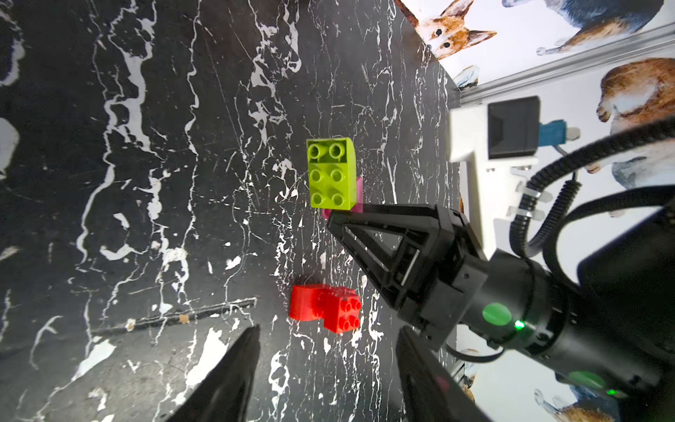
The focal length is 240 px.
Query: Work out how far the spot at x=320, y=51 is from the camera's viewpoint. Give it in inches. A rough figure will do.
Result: 11
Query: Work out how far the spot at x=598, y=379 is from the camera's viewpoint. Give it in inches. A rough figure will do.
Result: 5
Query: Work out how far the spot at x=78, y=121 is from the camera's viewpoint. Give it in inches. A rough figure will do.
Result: 6
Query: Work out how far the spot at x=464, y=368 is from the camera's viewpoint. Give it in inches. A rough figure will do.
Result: 27
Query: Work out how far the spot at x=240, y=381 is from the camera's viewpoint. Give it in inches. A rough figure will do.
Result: 3
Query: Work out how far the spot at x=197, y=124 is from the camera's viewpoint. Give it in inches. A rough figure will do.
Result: 8
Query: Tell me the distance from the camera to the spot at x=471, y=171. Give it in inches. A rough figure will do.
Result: 6
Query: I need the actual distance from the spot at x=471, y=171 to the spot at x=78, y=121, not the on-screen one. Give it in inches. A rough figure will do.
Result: 10
